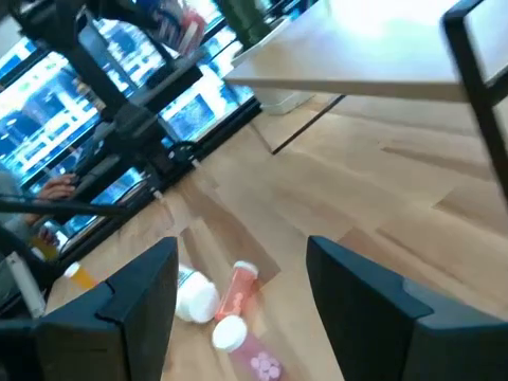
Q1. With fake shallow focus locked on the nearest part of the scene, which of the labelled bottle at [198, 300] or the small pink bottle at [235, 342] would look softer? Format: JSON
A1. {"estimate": "the labelled bottle"}

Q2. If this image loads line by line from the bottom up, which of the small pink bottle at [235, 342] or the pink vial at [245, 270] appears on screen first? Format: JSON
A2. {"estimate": "the small pink bottle"}

